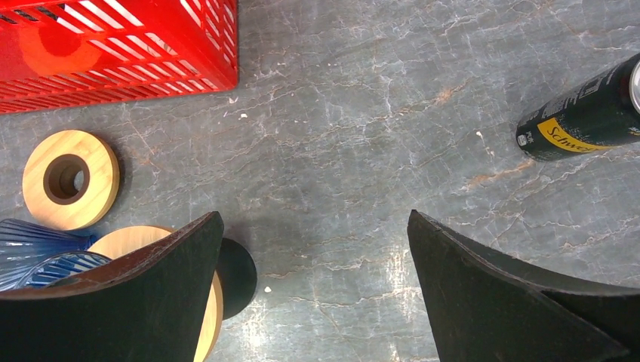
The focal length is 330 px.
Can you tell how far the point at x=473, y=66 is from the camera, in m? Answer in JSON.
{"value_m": 0.360}
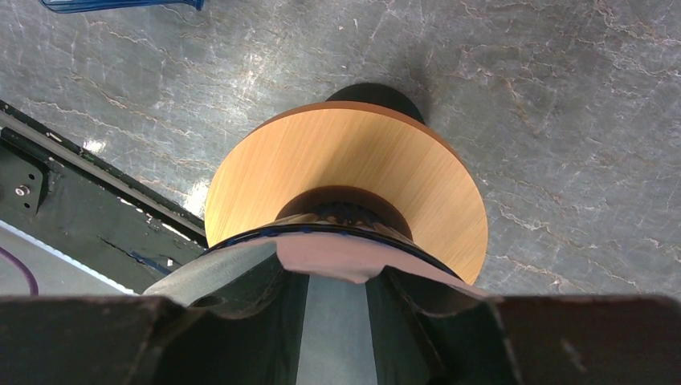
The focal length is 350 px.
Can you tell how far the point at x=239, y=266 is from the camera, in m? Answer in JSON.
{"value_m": 0.094}
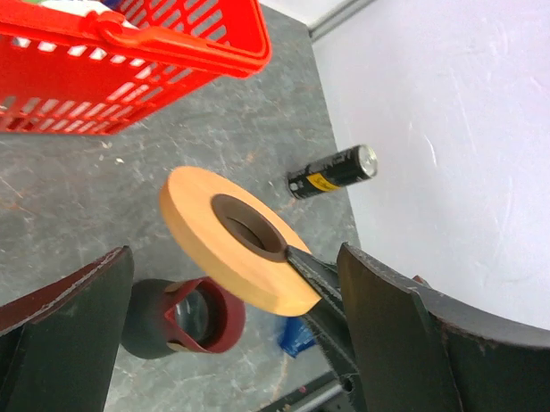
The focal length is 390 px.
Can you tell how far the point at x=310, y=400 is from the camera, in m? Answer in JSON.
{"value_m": 0.595}
